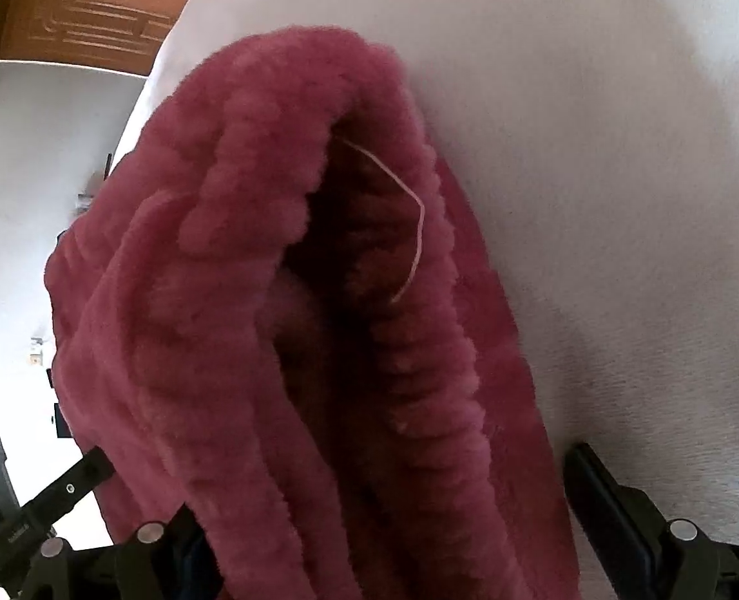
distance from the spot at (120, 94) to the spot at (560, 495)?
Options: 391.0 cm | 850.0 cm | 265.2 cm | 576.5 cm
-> 391.0 cm
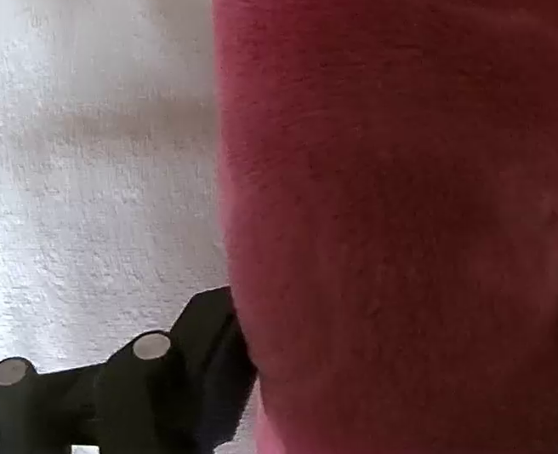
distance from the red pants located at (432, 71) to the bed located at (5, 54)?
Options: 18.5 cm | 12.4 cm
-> 18.5 cm
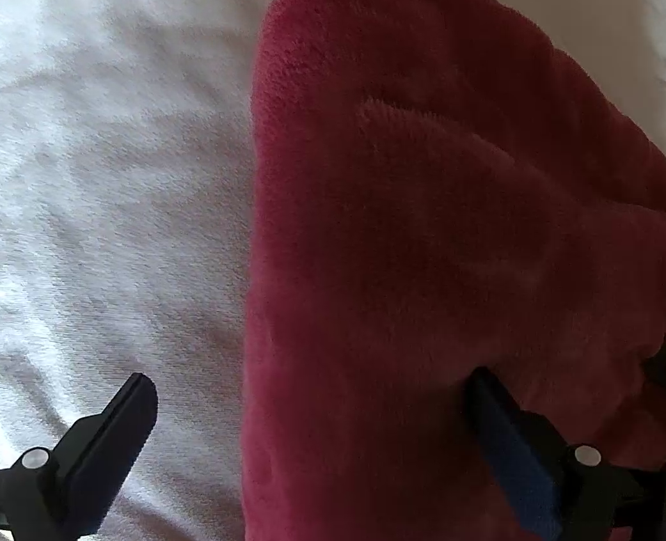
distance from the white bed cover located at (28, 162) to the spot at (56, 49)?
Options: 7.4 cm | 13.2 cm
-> 7.4 cm
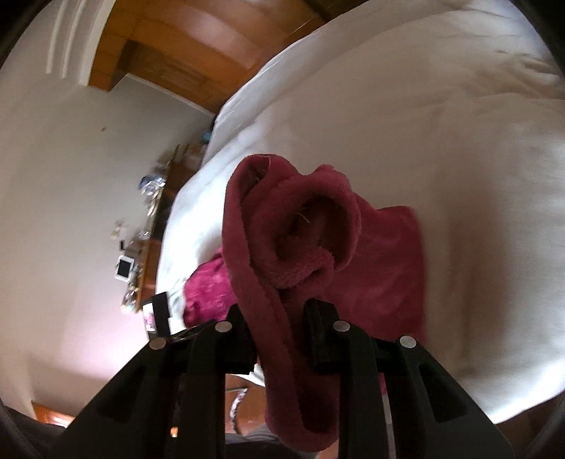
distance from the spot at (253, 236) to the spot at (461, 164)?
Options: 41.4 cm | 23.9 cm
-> 23.9 cm
